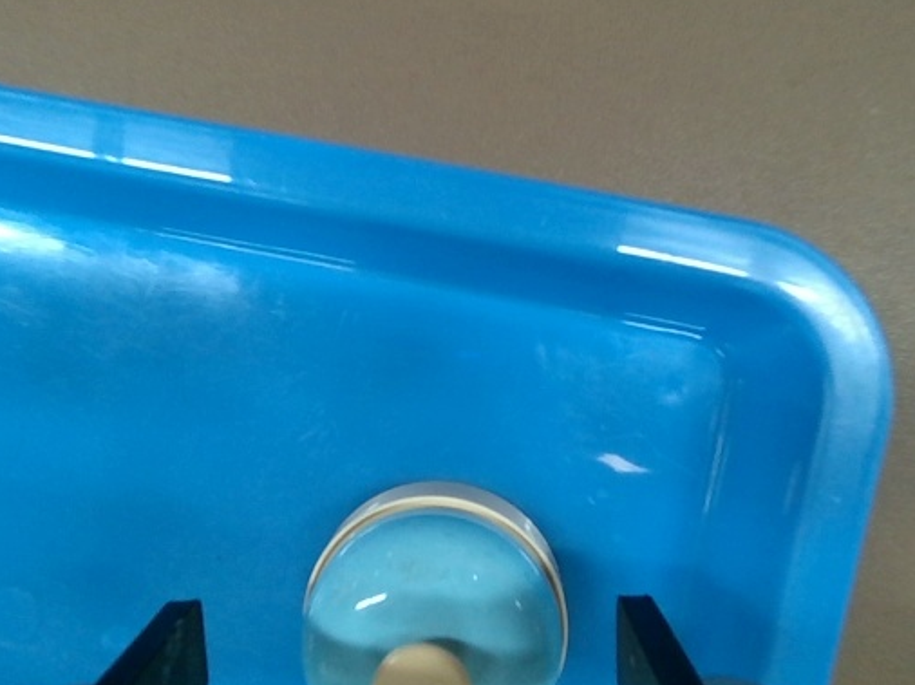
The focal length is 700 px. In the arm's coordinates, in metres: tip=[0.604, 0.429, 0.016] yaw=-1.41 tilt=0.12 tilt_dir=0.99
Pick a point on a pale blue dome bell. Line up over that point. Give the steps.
Pale blue dome bell: pixel (434, 629)
Where the gripper would land: (410, 609)
Error right in the picture: about 0.009 m
Error up in the picture: about 0.006 m, ignoring height (the point only appears below the landing spot because of the viewpoint)
Picture right, in the arm's axes = (cos(yaw), sin(yaw)) = (cos(-1.41), sin(-1.41)) = (0.160, -0.987)
Picture up, in the arm's axes = (-sin(yaw), cos(yaw)) = (0.987, 0.160)
Move = error right * picture right + error up * picture up = 0.009 * (0.160, -0.987) + 0.006 * (0.987, 0.160) = (0.007, -0.008) m
Goal = tip + move = (0.604, 0.429) + (0.007, -0.008) = (0.611, 0.421) m
Distance to move = sqrt(0.007^2 + (-0.008)^2) = 0.011 m
Lined up already (within 0.02 m)? 0.011 < 0.02, so yes
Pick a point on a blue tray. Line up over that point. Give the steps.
Blue tray: pixel (841, 459)
Where the gripper would land: (410, 609)
Error right in the picture: about 0.092 m
Error up in the picture: about 0.038 m
Picture right, in the arm's axes = (cos(yaw), sin(yaw)) = (cos(-1.41), sin(-1.41)) = (0.160, -0.987)
Picture up, in the arm's axes = (-sin(yaw), cos(yaw)) = (0.987, 0.160)
Move = error right * picture right + error up * picture up = 0.092 * (0.160, -0.987) + 0.038 * (0.987, 0.160) = (0.052, -0.085) m
Goal = tip + move = (0.604, 0.429) + (0.052, -0.085) = (0.656, 0.344) m
Distance to move = sqrt(0.052^2 + (-0.085)^2) = 0.100 m
Lined up already (within 0.02 m)? 0.100 >= 0.02, so no
